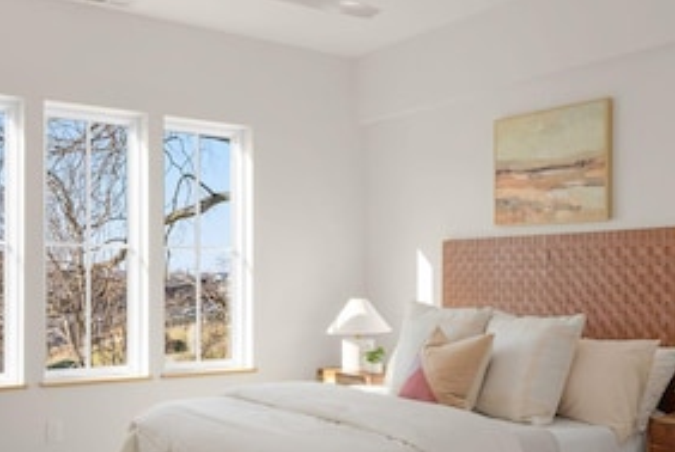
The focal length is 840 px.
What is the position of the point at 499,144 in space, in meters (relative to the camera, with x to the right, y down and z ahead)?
(0.95, -0.47, 4.94)

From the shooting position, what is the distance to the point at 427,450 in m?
2.98

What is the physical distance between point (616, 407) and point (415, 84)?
8.62 ft

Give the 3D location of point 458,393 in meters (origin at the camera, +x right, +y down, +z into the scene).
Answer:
(0.55, 0.77, 3.78)

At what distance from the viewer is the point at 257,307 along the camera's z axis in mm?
5498

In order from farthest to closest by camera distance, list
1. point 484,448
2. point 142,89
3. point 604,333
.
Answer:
point 142,89, point 604,333, point 484,448

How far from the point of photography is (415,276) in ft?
18.3

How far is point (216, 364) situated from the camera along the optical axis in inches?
212

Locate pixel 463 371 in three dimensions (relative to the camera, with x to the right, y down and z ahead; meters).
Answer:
(0.58, 0.67, 3.80)

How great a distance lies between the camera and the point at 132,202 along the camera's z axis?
17.0 feet

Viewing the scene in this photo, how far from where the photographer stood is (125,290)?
16.8ft

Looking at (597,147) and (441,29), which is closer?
(597,147)

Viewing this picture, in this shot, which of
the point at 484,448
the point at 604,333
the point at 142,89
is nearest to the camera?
the point at 484,448

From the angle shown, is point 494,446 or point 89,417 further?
point 89,417

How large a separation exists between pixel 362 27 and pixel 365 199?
4.22 feet

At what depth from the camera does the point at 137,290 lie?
16.8 ft

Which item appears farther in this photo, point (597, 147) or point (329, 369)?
point (329, 369)

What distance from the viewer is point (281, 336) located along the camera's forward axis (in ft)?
18.4

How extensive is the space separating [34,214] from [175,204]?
0.96 metres

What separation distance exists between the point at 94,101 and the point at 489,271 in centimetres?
252

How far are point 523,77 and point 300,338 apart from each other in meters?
2.27

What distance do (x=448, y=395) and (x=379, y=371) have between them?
61.9 inches

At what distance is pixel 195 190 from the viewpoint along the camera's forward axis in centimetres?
545
